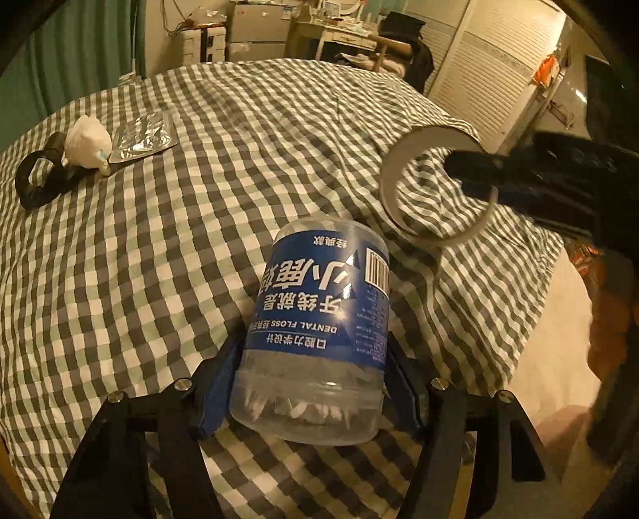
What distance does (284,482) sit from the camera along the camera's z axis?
0.274 feet

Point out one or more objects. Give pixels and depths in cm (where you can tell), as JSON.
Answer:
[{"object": "clear dental floss jar", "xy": [321, 327]}, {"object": "checkered bedspread", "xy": [199, 199], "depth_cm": 14.9}, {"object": "white plush toy", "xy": [88, 137]}, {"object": "foil blister pack", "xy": [142, 135], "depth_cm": 16.9}]

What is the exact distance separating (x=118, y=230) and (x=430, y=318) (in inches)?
8.15

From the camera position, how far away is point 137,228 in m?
0.130

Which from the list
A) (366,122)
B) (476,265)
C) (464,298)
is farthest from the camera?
(366,122)

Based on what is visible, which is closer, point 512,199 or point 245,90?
point 512,199

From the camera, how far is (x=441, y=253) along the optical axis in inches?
6.56

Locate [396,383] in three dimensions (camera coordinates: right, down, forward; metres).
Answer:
(0.033, 0.042, 0.083)

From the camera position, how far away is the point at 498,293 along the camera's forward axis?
0.167m

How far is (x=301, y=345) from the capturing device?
0.079m

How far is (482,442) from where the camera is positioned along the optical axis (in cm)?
5.3

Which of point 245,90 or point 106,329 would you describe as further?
point 245,90

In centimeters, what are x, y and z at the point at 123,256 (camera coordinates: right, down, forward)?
(-11.5, -1.0, 12.0)

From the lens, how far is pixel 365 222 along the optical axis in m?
0.168

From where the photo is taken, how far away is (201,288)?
122 mm

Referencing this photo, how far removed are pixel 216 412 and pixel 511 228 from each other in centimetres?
32.5

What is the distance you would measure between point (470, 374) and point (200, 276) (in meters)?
0.172

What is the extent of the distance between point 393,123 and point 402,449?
0.347 m
